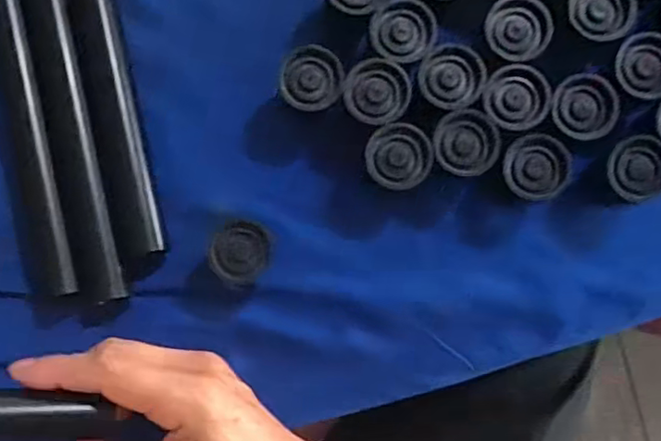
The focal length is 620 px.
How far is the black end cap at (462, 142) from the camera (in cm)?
33.4
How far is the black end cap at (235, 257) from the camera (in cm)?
34.2
